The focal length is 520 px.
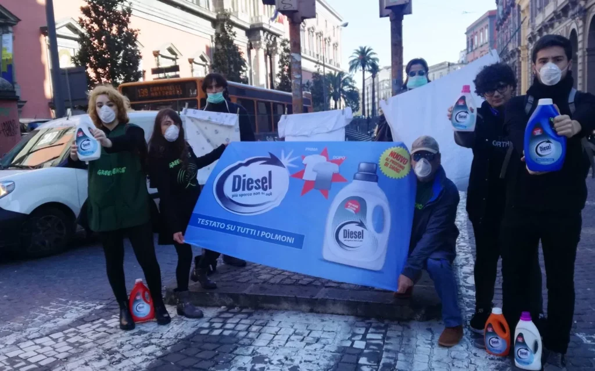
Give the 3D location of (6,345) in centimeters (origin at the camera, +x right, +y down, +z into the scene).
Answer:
(-234, 128, 418)

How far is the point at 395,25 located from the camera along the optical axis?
29.6ft

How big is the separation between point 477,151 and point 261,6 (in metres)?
50.5

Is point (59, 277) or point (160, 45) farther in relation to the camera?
point (160, 45)

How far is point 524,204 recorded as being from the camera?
315cm

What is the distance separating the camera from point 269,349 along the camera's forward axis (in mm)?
3787

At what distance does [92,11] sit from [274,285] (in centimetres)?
1596

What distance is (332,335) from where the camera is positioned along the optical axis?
13.1 feet

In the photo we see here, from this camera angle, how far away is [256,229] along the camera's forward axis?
4531 mm

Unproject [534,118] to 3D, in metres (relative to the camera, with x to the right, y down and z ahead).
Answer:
(1.32, -0.37, 2.89)

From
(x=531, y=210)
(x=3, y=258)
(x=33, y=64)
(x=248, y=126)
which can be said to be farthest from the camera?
(x=33, y=64)

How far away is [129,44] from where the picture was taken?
59.2 ft

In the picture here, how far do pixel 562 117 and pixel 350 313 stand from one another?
2.35 meters

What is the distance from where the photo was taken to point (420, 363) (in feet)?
11.3

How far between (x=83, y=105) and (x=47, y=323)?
859cm

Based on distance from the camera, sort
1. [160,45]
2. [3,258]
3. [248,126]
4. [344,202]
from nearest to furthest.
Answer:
1. [344,202]
2. [248,126]
3. [3,258]
4. [160,45]

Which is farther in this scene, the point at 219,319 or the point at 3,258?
the point at 3,258

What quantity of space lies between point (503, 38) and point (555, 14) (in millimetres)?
33299

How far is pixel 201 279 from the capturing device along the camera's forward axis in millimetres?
4863

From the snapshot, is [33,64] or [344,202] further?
[33,64]

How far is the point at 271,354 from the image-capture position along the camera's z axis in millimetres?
3695

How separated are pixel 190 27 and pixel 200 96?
26837 millimetres

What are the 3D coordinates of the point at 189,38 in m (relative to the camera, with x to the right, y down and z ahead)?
(-7.91, -10.77, 37.97)
